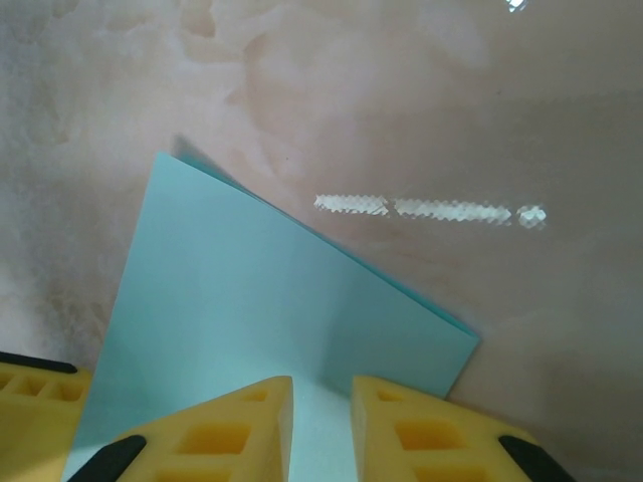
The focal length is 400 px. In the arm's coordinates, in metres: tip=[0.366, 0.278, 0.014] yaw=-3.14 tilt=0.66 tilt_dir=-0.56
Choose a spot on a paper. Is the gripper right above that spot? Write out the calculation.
Paper: at (235, 298)
Going straight down, the gripper lands at: (333, 387)
Error right in the image ≈ -0.031 m
Error up in the image ≈ 0.018 m
Image right, in the arm's axes = (cos(yaw), sin(yaw)) = (cos(-3.14), sin(-3.14)) = (-1.000, -0.002)
Image up, in the arm's axes = (-sin(yaw), cos(yaw)) = (0.002, -1.000)
Move = error right × image right + error up × image up = -0.031 × (-1.000, -0.002) + 0.018 × (0.002, -1.000) = (0.031, -0.018) m
Goal = tip + move = (0.366, 0.278) + (0.031, -0.018) = (0.397, 0.260) m
Distance to move = √(0.031² + (-0.018)²) = 0.036 m
Lined up (within 0.02 m)? 0.036 ≥ 0.02, so no
